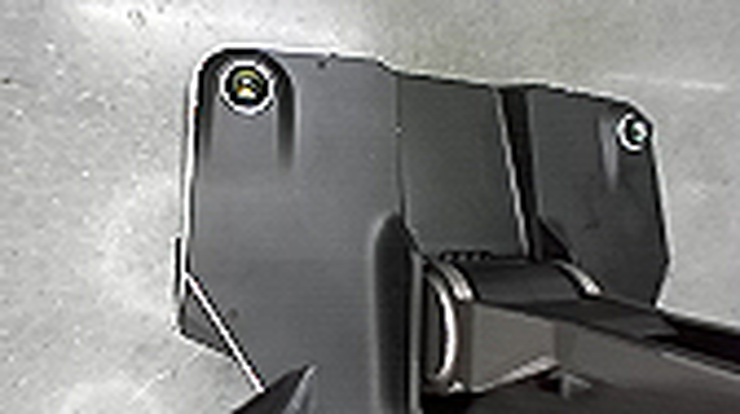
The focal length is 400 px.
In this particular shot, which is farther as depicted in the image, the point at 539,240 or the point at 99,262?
the point at 99,262

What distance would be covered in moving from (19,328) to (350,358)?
1.832 feet

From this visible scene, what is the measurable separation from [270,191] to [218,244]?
0.075 meters

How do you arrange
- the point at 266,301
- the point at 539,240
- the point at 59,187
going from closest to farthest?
1. the point at 266,301
2. the point at 539,240
3. the point at 59,187

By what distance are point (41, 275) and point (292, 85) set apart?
0.521 m

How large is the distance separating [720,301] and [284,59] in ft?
4.162

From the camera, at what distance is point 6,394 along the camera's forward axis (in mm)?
606

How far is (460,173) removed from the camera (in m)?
0.537

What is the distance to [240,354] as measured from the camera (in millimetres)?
386

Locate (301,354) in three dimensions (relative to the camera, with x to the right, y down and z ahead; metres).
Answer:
(-0.068, 0.147, 0.399)

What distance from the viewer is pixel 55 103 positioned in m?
0.628

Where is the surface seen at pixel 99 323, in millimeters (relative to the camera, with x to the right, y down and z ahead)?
(-438, 189, 645)

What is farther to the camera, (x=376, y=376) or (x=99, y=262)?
(x=99, y=262)

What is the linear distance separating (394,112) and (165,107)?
1.406ft

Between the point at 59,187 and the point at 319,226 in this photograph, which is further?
the point at 59,187

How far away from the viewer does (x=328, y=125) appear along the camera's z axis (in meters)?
0.450

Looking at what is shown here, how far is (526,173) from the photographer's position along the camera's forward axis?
54.6 centimetres

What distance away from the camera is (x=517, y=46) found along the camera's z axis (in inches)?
35.40

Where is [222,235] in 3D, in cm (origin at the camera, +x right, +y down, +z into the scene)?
(-14.9, 2.9, 40.4)

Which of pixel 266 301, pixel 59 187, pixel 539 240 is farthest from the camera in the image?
pixel 59 187

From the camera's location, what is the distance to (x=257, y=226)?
0.413 meters

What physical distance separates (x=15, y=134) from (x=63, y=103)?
82 mm

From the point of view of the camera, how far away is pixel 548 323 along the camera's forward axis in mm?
289
